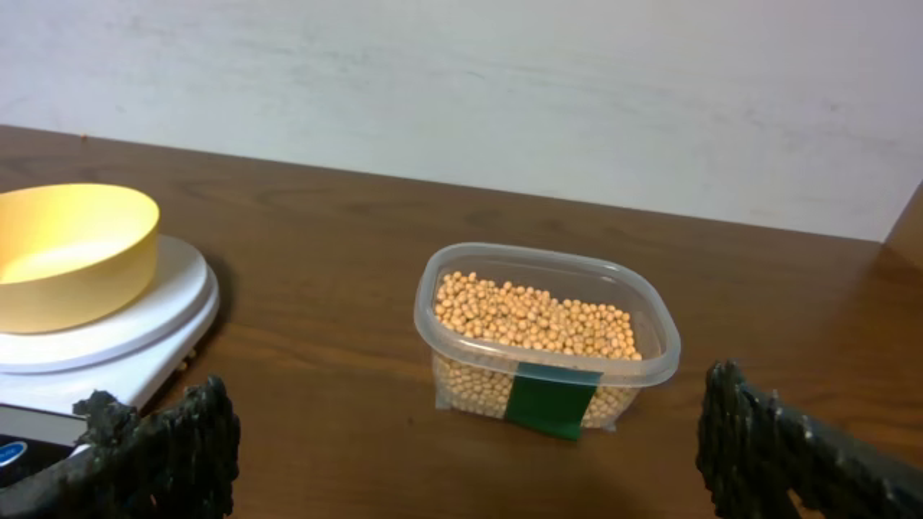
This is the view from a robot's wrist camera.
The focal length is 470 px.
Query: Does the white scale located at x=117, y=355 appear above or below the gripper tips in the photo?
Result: above
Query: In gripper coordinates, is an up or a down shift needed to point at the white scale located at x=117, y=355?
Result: down
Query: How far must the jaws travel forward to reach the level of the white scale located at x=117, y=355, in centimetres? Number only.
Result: 14.9
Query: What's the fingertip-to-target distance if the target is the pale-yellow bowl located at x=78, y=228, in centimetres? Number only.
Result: 35.3
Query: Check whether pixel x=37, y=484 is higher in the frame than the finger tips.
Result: no
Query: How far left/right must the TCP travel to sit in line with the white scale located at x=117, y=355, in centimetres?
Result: 19.9 to the left
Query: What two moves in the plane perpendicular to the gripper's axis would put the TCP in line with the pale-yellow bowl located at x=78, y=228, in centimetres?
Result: 26.5 to the left; 4.5 down
